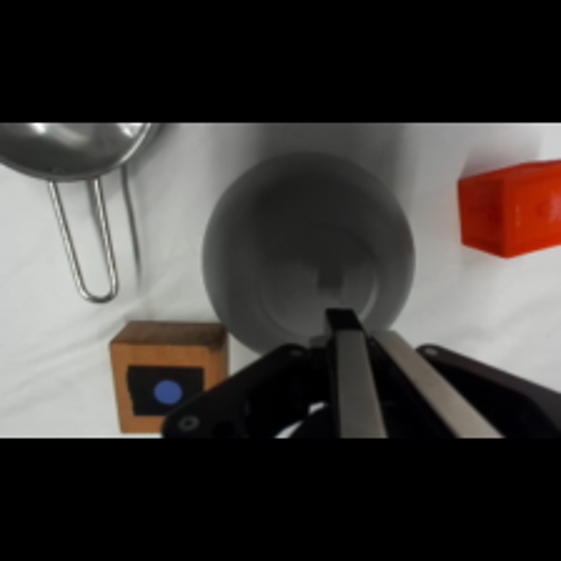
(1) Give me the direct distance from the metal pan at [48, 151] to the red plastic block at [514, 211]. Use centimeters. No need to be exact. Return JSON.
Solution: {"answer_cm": 33}
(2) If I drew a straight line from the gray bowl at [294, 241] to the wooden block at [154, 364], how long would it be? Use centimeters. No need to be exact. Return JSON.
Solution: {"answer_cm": 15}
